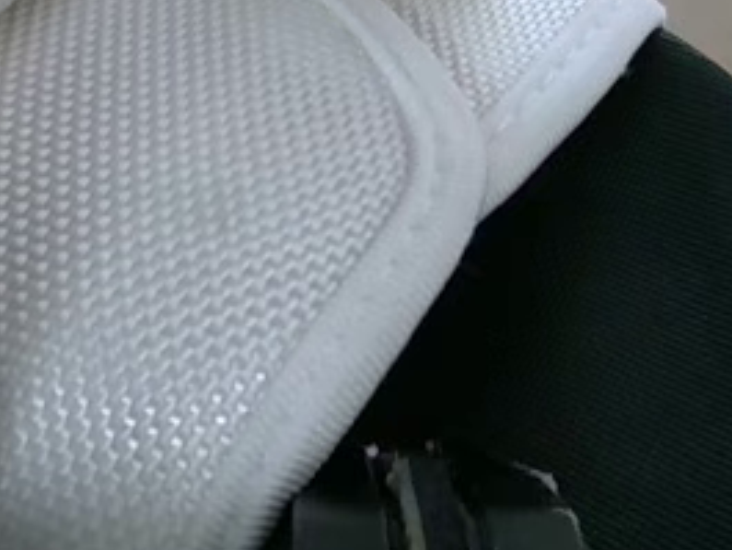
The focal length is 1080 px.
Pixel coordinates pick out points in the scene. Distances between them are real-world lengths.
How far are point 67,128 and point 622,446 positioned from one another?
59 millimetres

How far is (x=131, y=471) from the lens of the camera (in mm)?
79

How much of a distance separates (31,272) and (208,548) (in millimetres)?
28

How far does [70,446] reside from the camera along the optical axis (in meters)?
0.080

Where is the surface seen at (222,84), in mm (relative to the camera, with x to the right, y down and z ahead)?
(-13, -17, 101)

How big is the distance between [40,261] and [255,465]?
0.085 ft

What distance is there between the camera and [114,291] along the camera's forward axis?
85 mm

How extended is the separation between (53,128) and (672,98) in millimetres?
73

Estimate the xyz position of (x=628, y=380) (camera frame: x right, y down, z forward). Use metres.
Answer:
(0.025, 0.010, 0.106)

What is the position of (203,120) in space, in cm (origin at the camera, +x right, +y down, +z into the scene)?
(-1.5, -1.4, 9.7)

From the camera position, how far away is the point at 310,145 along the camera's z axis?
0.096m

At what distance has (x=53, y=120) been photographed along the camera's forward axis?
0.094 m

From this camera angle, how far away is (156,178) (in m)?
0.092

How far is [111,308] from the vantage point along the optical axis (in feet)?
0.276

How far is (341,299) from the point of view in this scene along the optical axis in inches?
3.40

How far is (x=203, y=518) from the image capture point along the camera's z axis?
0.253ft

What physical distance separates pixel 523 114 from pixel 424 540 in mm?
54

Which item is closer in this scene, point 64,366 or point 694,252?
point 64,366
